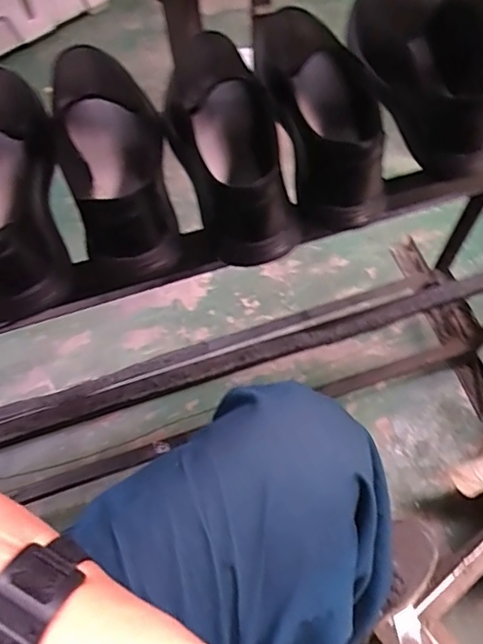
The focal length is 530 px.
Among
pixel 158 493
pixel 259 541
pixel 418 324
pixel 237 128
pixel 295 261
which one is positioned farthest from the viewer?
pixel 295 261

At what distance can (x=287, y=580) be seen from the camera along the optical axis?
0.335m

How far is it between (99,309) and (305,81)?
799 millimetres

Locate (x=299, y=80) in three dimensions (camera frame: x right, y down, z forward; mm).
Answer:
(62, -260, 560)

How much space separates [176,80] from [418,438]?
866 millimetres

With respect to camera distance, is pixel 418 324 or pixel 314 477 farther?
pixel 418 324

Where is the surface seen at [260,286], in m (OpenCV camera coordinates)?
(0.046, -0.088, 1.284)

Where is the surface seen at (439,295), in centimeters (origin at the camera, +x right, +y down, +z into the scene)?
(30.2, -4.0, 80.0)

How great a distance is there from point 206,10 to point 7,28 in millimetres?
615

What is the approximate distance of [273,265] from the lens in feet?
4.177

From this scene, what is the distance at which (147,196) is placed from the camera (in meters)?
0.436

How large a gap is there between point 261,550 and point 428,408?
2.876 ft

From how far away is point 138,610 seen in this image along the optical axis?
0.926 feet

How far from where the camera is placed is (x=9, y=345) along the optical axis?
1.213m

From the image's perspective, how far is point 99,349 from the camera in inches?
48.22

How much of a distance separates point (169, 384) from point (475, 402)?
699 mm

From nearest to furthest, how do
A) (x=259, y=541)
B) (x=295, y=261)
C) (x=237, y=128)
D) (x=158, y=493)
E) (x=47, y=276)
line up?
(x=259, y=541) < (x=158, y=493) < (x=47, y=276) < (x=237, y=128) < (x=295, y=261)

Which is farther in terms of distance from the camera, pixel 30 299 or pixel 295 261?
pixel 295 261

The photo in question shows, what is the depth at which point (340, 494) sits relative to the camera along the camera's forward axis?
33.5 centimetres

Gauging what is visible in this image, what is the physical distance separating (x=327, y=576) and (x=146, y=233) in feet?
1.015

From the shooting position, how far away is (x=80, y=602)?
27.9cm

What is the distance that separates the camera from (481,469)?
0.849m
